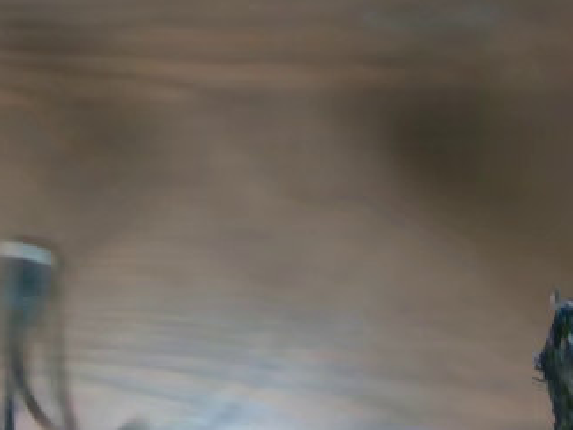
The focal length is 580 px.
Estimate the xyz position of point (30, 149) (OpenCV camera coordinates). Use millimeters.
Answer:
(-166, -42, 359)

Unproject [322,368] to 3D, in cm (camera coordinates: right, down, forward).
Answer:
(1.9, 8.2, 31.7)

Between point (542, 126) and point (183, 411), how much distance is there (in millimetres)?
256

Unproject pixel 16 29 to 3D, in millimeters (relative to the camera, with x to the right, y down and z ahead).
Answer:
(-188, -130, 379)

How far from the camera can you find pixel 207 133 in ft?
1.147

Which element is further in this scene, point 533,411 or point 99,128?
point 99,128

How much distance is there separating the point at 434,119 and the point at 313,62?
80mm

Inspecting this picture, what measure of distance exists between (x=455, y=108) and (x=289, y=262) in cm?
13.2

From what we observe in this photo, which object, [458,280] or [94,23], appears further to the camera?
[94,23]

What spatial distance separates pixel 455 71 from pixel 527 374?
171mm

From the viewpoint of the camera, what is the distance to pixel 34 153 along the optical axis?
1.175 feet

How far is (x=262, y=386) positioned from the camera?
0.318m

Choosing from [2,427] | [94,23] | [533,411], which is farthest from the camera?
[94,23]

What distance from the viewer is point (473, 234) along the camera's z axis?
324mm

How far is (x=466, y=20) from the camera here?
34.9 cm

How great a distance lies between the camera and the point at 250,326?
0.325m

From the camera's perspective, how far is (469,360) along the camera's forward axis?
0.312 meters

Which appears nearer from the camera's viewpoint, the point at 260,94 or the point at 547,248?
the point at 547,248

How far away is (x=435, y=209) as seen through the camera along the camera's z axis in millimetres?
328

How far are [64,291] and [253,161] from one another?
13.7cm

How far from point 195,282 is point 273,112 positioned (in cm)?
11.2

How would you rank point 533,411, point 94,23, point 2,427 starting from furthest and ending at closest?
point 94,23 > point 2,427 > point 533,411

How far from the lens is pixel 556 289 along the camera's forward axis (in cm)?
31.5
